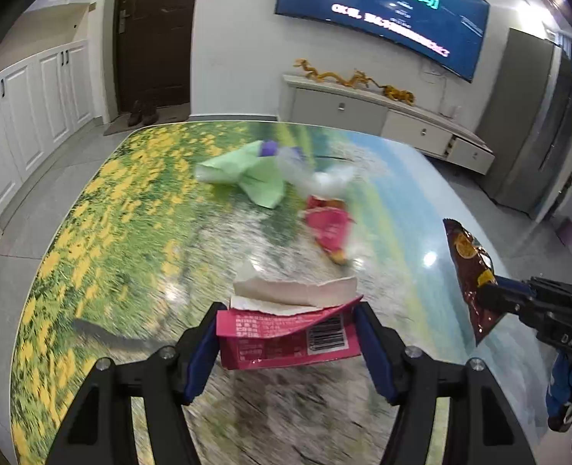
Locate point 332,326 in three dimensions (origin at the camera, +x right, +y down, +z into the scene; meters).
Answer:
(0.022, 0.044, 0.103)

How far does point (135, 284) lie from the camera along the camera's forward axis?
0.512ft

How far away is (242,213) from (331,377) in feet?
0.537

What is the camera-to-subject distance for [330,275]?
187 millimetres

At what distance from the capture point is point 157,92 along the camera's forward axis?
1.657 metres

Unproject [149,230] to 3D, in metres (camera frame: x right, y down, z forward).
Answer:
(-0.129, -0.003, 0.196)

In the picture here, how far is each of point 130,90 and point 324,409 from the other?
2563 millimetres

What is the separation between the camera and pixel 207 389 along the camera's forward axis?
115mm

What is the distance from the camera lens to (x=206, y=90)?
129.5cm

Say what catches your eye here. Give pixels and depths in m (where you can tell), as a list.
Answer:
- red wrapper [331,226]: 0.193 m
- fridge [536,119]
- purple cap [269,149]: 0.266 m
- pink carton [287,342]: 0.098 m
- green bag [252,173]: 0.221 m
- TV cabinet [371,111]: 1.208 m

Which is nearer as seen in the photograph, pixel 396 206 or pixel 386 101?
pixel 396 206

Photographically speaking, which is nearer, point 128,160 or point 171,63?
point 128,160

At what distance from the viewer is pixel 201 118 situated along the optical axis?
142.0 cm

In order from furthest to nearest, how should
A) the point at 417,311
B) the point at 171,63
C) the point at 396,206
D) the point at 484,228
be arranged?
the point at 171,63 → the point at 484,228 → the point at 396,206 → the point at 417,311

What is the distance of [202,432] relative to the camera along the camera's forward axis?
0.094 metres

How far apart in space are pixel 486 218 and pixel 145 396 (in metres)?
1.876

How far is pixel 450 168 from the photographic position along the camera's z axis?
1.670 metres

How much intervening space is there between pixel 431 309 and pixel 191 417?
0.674 feet
